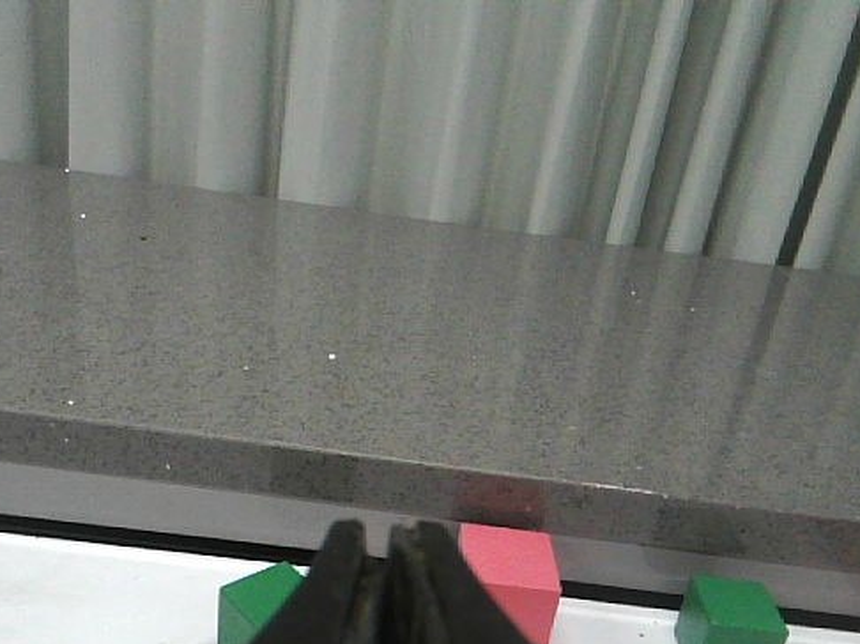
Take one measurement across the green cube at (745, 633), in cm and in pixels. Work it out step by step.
Physical size ≈ 6.7 cm
Opposite edges: (676, 625), (785, 639)
Size in the image = √((785 - 676)² + (639 - 625)²) = 110 px
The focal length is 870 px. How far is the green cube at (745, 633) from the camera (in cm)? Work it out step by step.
Depth = focal length × physical size / size in the image = 870 × 6.7 / 110 = 53.0 cm
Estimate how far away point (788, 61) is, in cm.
103.9
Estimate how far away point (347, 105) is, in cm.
108.3
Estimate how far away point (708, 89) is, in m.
1.063
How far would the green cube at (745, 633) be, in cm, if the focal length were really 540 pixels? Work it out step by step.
Depth = focal length × physical size / size in the image = 540 × 6.7 / 110 = 32.9 cm
